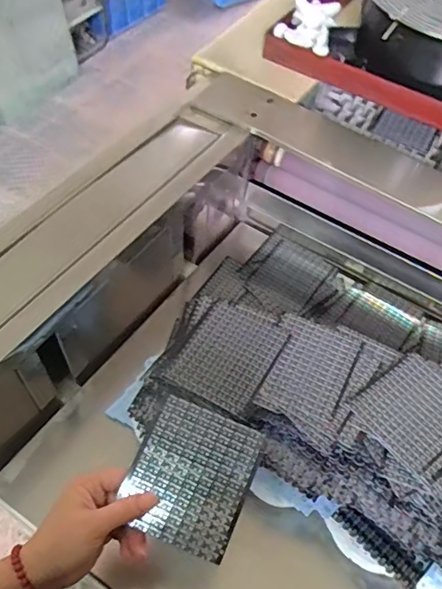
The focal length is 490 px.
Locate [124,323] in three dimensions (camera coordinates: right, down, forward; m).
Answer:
(-0.142, 0.046, 0.727)

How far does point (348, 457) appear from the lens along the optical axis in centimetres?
50.7

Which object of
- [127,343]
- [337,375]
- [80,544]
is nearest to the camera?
[80,544]

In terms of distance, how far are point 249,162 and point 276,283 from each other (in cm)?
19.6

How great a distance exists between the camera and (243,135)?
0.756 m

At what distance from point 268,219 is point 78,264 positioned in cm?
40.5

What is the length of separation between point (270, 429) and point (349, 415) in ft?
0.286

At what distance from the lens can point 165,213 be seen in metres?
0.672

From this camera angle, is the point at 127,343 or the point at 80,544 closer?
the point at 80,544

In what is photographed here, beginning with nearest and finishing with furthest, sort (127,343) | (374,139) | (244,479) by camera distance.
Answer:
1. (244,479)
2. (127,343)
3. (374,139)

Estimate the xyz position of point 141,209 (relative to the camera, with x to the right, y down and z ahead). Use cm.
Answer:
(-10.4, -10.8, 66.6)

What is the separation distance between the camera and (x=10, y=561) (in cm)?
37.7

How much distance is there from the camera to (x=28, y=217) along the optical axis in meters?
0.634

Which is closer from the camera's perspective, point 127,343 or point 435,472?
point 435,472

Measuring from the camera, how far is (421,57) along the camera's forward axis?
830mm

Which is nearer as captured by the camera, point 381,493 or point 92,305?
point 381,493

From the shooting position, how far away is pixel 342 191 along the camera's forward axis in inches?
29.31

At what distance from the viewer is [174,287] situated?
80.0 cm

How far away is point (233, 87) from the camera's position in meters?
0.799

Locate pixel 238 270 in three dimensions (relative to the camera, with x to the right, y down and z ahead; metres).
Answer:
(0.029, -0.036, 0.821)

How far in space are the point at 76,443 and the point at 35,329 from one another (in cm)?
26.0

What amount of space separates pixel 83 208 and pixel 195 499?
1.431ft

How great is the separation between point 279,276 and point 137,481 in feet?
1.562
